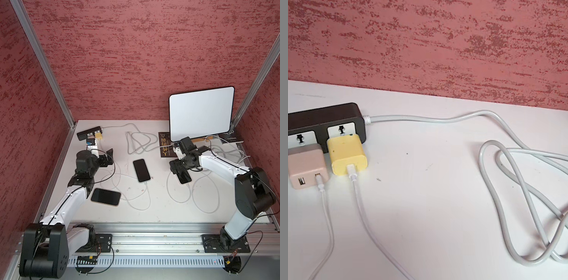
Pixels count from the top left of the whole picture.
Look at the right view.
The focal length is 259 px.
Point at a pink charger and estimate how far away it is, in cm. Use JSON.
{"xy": [303, 168], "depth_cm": 30.4}
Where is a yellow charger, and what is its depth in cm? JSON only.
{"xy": [347, 155], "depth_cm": 32.7}
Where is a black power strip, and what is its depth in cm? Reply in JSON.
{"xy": [290, 135], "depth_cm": 31.3}
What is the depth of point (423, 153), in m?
0.390
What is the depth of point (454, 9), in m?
0.392
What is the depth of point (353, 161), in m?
0.331
